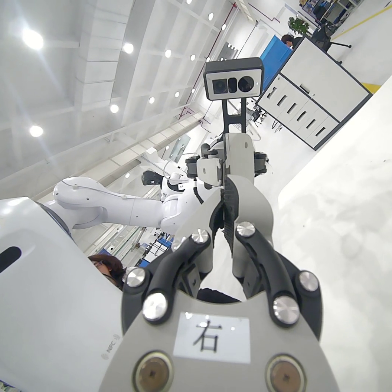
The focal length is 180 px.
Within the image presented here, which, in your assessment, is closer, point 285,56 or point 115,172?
point 285,56

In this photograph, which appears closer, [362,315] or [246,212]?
[246,212]

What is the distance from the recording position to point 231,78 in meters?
0.18

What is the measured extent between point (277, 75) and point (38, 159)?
421.3cm

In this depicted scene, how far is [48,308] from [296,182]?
0.60m

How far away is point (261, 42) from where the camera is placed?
483.0cm

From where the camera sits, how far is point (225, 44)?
5.22 m

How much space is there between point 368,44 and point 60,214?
4180mm

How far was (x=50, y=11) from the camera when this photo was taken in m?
2.02

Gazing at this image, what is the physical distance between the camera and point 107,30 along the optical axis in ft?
8.91

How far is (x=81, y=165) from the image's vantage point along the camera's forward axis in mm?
4351

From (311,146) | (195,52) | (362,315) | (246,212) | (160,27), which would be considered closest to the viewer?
(246,212)

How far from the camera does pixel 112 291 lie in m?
0.41

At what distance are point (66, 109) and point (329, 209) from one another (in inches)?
166.05

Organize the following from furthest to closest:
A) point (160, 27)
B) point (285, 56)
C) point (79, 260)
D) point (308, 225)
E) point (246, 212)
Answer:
point (160, 27), point (285, 56), point (79, 260), point (308, 225), point (246, 212)

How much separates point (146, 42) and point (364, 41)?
160.54 inches

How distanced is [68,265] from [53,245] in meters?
0.05

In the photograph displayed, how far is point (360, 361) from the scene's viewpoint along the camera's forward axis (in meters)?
0.14

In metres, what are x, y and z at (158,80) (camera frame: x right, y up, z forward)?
(-0.981, 3.028, 4.516)

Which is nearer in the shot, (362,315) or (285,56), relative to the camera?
(362,315)

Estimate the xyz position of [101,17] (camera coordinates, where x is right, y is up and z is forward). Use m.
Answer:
(-1.489, 2.764, 2.507)

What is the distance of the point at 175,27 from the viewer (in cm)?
377.9

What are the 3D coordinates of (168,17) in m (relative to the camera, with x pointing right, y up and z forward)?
(-0.613, 3.808, 3.434)
